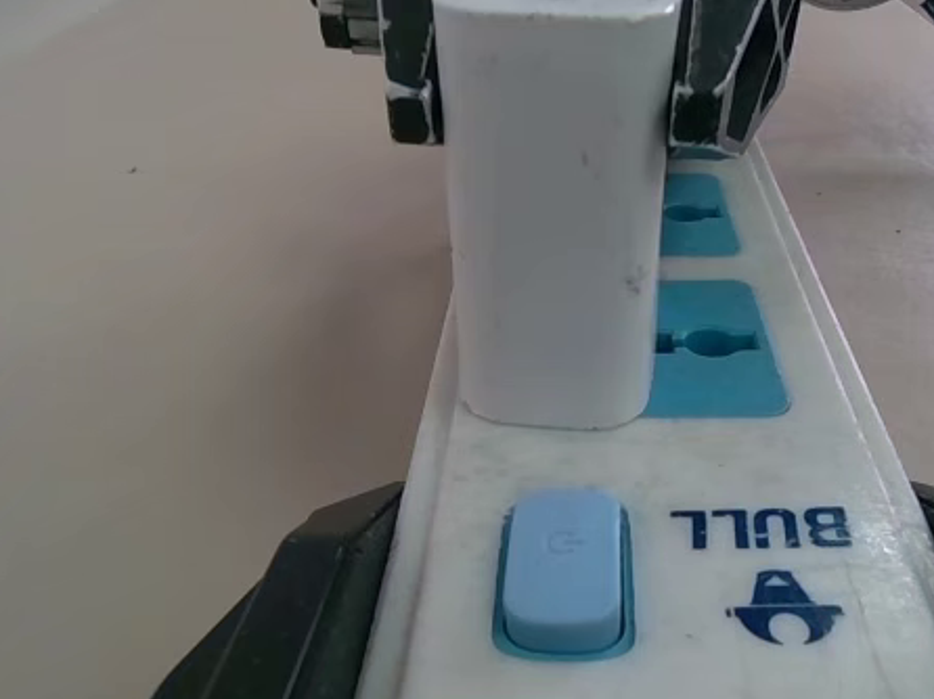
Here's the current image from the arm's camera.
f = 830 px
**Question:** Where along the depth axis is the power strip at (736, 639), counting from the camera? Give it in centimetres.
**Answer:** 8 cm

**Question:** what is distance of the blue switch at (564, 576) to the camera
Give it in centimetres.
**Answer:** 8 cm

